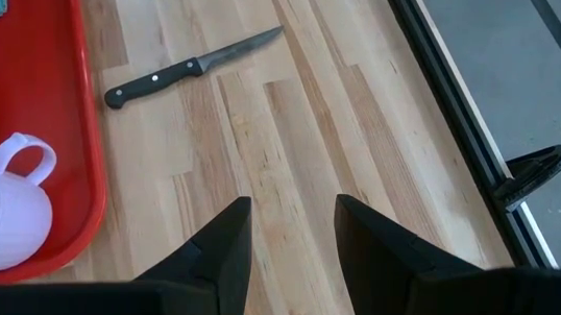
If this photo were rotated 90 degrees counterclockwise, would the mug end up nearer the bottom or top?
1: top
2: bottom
2

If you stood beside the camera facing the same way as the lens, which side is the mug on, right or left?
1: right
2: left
2

